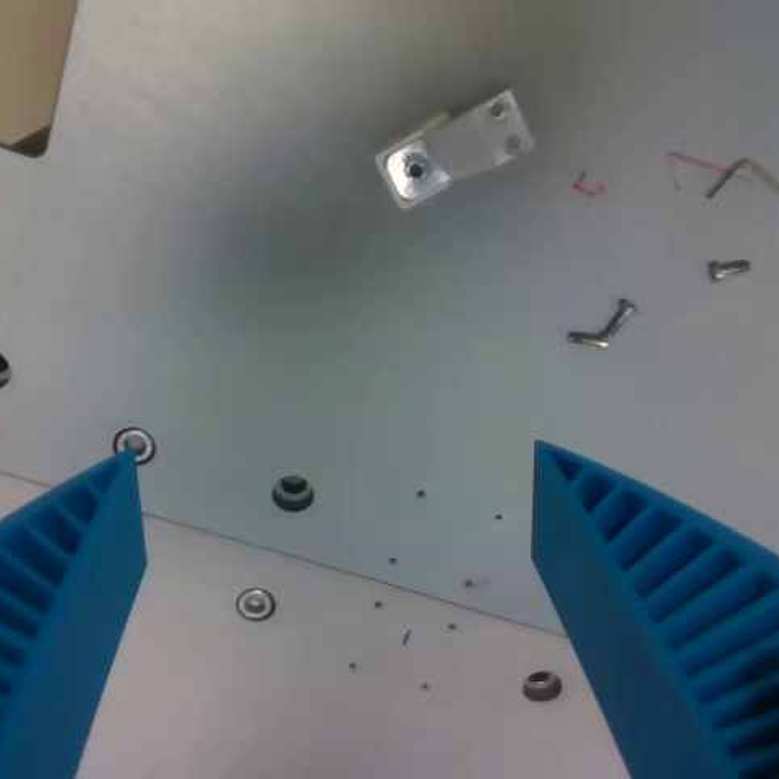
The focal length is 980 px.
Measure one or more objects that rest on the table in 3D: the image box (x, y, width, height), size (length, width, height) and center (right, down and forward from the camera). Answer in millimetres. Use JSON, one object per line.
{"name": "silver metal bracket", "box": [375, 91, 159, 118], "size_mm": [49, 23, 31], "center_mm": [21, -85, 349]}

